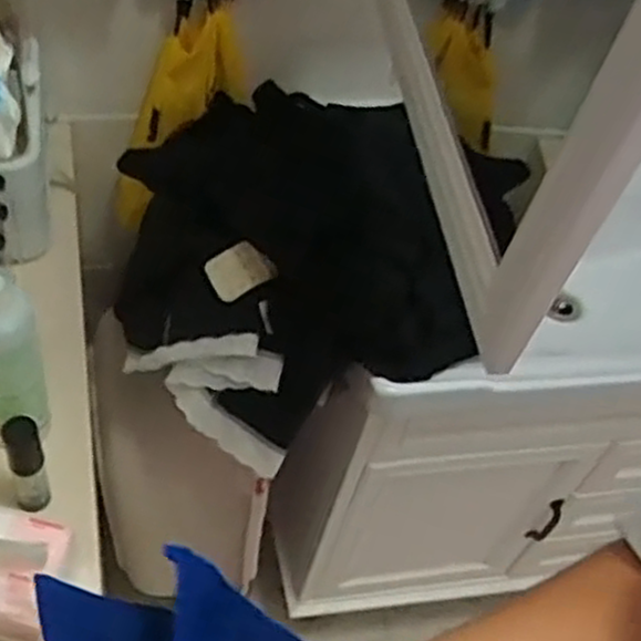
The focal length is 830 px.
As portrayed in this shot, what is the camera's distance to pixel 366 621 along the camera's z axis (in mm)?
1407

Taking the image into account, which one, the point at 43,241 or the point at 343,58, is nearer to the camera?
the point at 43,241

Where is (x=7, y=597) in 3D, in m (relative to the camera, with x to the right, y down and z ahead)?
(-0.240, 0.213, 0.612)

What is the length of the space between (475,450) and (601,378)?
0.187 metres

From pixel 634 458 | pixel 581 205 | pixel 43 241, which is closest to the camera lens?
pixel 581 205

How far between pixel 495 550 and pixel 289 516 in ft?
1.261

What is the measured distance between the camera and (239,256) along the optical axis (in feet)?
2.819

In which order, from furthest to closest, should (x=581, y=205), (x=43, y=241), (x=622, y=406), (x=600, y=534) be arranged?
(x=600, y=534), (x=622, y=406), (x=43, y=241), (x=581, y=205)

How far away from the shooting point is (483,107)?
1141 millimetres

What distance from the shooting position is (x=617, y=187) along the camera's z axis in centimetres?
44.1

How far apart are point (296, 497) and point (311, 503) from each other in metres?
0.030

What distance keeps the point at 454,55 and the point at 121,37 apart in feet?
1.338

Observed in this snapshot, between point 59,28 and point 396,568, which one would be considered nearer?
point 59,28

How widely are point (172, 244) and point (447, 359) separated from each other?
0.357 meters

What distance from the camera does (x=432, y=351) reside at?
901 mm

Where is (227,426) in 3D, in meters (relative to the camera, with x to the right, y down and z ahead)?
(-0.105, 0.119, 0.923)

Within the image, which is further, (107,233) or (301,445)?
(107,233)

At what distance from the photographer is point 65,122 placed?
1092 millimetres

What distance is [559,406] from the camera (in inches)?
39.90

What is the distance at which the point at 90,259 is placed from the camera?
1.271m

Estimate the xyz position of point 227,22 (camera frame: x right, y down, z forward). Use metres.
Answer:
(-0.115, -0.365, 1.019)

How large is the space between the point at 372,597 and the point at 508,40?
0.874 m

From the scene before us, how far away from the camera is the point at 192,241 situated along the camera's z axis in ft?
3.279
